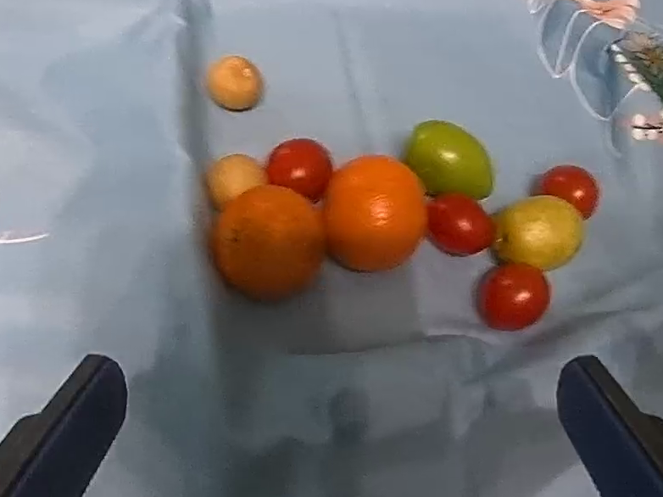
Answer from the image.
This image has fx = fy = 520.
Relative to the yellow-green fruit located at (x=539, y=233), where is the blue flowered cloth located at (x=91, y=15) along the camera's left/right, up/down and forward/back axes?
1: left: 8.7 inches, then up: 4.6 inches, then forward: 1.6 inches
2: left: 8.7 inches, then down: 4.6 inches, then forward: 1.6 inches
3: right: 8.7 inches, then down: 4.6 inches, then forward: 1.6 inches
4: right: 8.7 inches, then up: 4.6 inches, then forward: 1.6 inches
1

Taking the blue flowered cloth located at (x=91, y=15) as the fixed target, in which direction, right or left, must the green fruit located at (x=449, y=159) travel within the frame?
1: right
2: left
2

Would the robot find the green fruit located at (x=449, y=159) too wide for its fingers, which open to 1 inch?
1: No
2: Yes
2

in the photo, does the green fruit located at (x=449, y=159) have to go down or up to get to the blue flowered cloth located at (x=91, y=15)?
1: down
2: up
2

